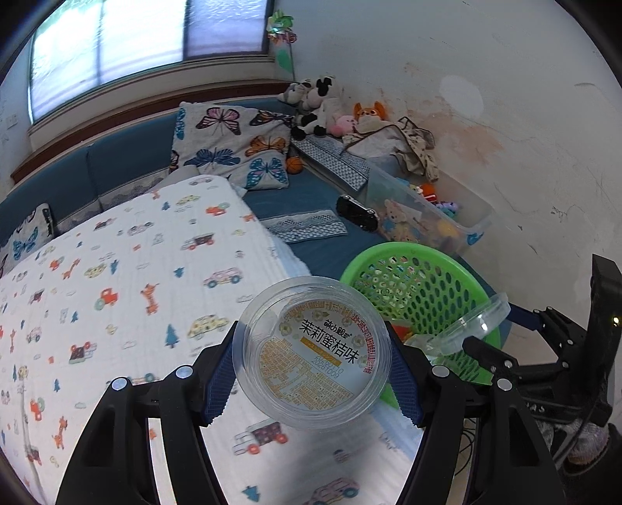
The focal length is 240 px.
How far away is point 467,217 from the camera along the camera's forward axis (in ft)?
2.494

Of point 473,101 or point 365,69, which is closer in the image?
point 473,101

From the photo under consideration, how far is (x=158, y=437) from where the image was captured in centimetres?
15.4

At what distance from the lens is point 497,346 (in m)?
0.257

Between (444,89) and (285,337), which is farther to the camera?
(444,89)

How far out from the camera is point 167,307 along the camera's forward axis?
260mm

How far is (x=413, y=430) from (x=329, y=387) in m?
0.184

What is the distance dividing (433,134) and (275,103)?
835 millimetres

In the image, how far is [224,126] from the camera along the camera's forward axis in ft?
2.991

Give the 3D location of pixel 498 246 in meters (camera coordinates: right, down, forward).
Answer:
(0.701, -0.066, 0.689)

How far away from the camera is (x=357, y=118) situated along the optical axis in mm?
957

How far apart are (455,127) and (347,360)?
3.127 ft

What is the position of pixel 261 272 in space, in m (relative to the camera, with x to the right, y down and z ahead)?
(-0.065, 0.011, 0.313)

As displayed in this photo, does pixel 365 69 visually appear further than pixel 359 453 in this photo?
Yes

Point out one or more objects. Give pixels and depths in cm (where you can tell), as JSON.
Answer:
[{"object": "green basket", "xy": [435, 267], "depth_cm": 37.7}, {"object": "black toy car", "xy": [356, 211], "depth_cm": 85.7}, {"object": "butterfly pillow", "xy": [237, 143], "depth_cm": 96.7}, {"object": "clear toy bin", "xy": [427, 217]}, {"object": "clear round plastic container", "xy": [311, 349]}]

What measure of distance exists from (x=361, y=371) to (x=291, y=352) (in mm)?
32

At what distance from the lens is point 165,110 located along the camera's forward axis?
954 mm

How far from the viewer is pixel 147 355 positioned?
21.2cm
